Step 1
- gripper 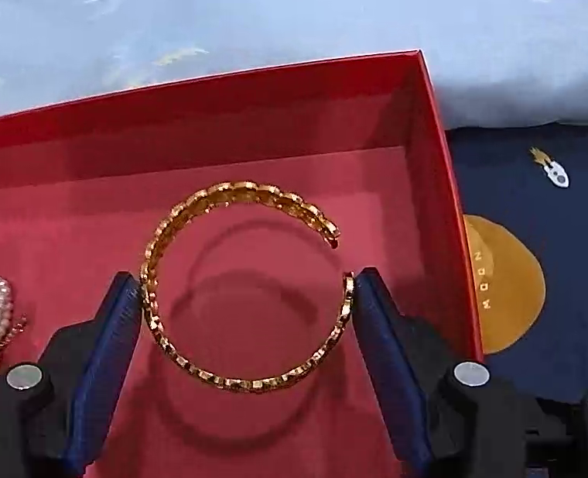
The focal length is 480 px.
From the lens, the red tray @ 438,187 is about one hundred twenty-seven millimetres away.
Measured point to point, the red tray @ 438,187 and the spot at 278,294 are sixty-four millimetres apart.
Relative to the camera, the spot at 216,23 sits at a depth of one hundred seventy millimetres.
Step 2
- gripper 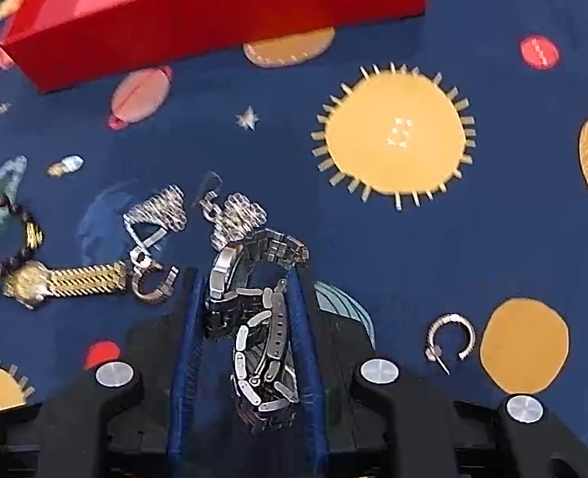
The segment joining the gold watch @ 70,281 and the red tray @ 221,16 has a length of one hundred fifty-one millimetres.
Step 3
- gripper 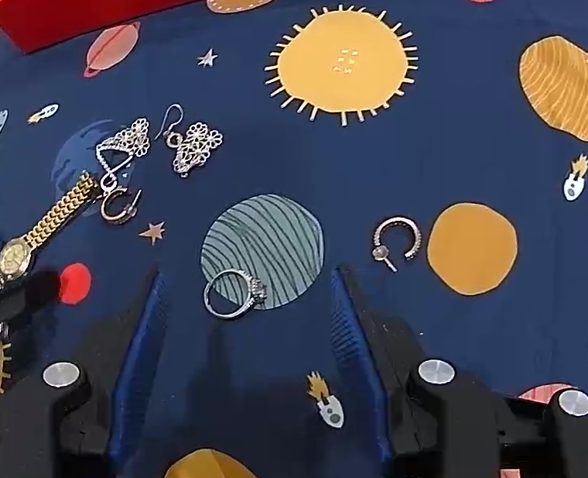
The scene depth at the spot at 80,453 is sixty-four millimetres.
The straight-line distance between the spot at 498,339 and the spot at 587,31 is one hundred fifty-eight millimetres.
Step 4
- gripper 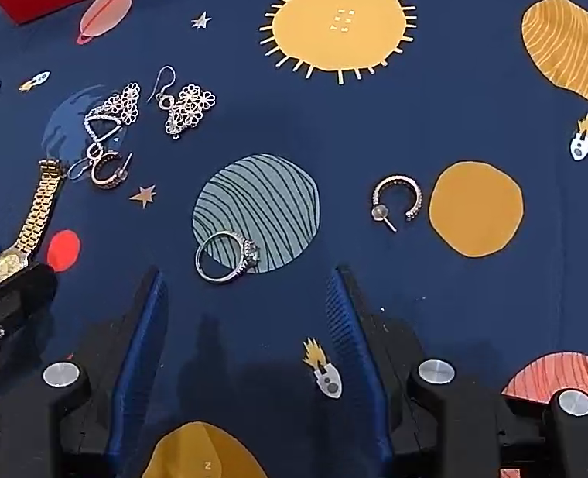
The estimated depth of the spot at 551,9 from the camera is one hundred seventy-nine millimetres.
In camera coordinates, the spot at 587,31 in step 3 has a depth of one hundred ninety-one millimetres.
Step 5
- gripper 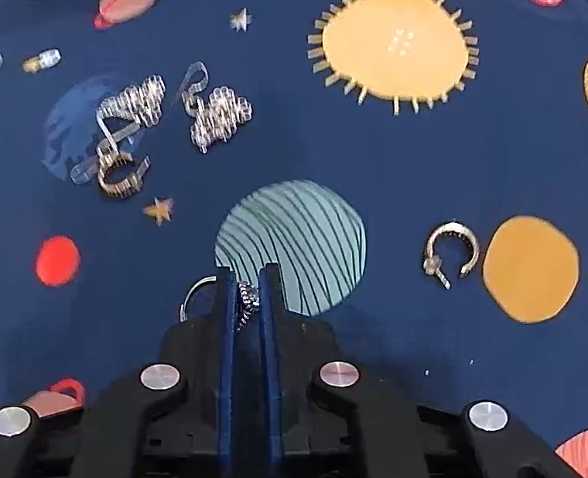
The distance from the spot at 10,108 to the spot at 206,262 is one hundred thirty-four millimetres.
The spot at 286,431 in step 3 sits one hundred sixty millimetres from the camera.
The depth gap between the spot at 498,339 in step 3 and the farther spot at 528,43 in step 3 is thirty-nine millimetres.
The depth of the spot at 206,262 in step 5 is one hundred fifty-nine millimetres.
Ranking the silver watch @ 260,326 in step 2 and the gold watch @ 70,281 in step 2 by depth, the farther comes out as the gold watch.
